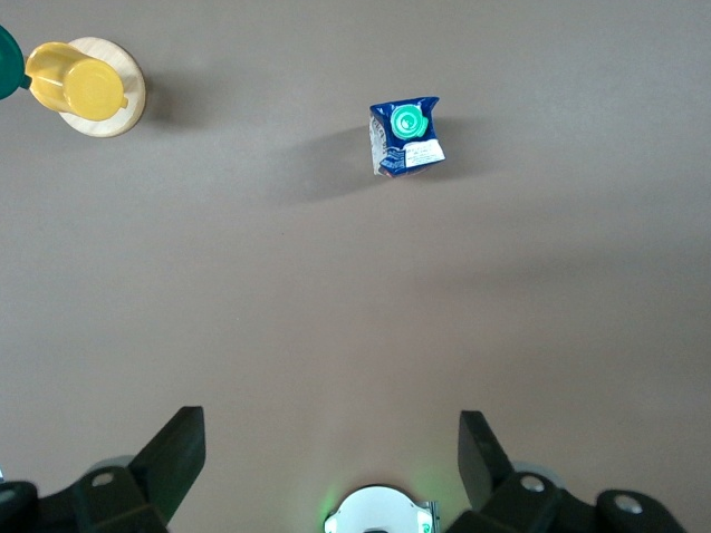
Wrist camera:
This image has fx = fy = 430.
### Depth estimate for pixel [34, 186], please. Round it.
65cm

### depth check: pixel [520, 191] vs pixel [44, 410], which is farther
Pixel [44, 410]

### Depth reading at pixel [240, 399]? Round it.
71cm

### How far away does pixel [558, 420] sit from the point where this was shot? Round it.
70cm

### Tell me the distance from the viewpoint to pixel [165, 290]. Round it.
68cm

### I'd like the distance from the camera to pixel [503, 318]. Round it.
67cm

